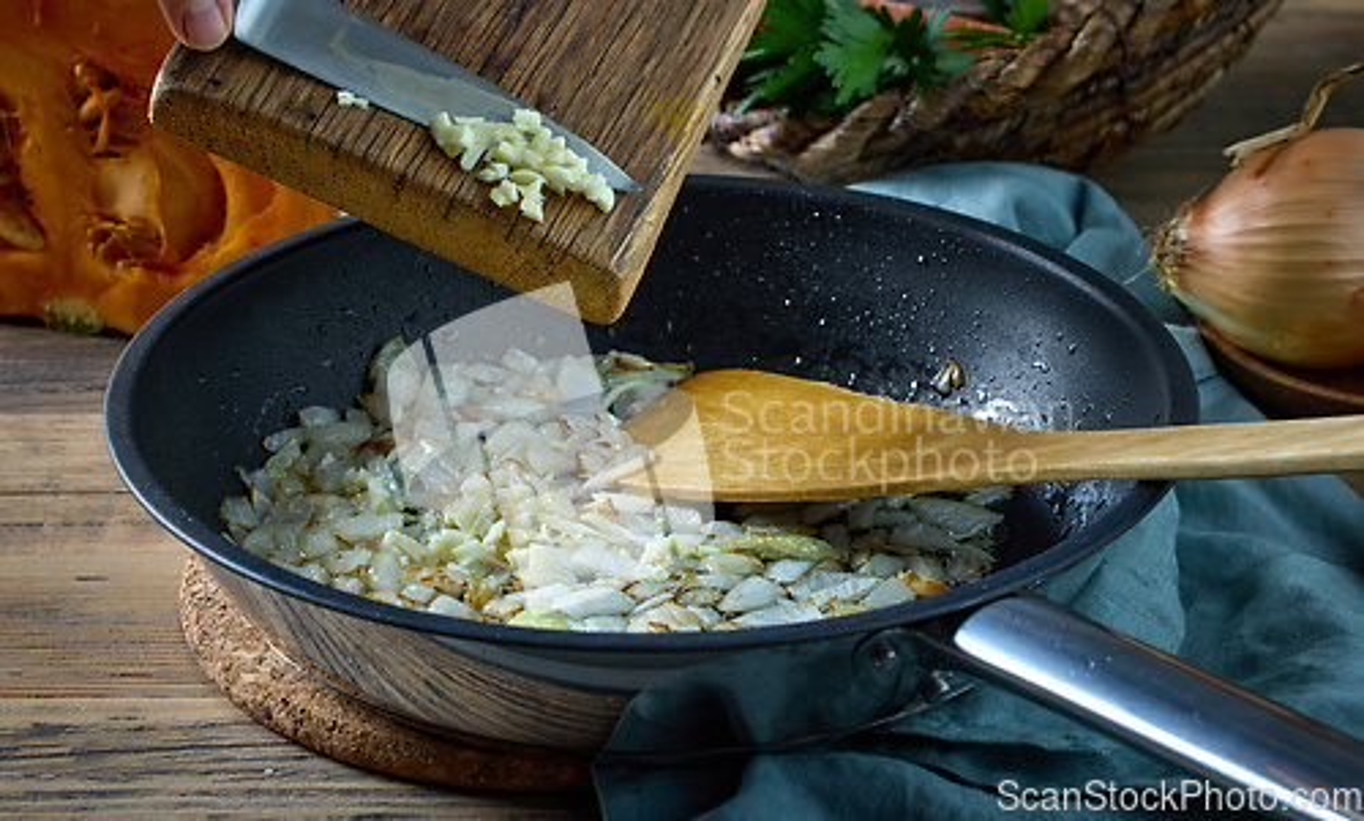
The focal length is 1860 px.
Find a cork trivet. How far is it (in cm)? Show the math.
Position in the image: (350, 715)
Endpoints: (181, 623), (590, 786)
Apparent size = sqrt((590 - 181)^2 + (786 - 623)^2) = 440 px
Physical size ≈ 12.0 cm
Depth = focal length * physical size / apparent size = 1860 * 12.0 / 440 = 50.7 cm
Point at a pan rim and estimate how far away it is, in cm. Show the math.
Position in the image: (636, 642)
Endpoints: (121, 470), (1193, 421)
Apparent size = sqrt((1193 - 121)^2 + (470 - 421)^2) = 1073 px
Physical size ≈ 26.3 cm
Depth = focal length * physical size / apparent size = 1860 * 26.3 / 1073 = 45.6 cm
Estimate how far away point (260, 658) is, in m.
0.53
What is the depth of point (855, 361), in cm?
65.8
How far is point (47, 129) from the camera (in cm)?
68.3
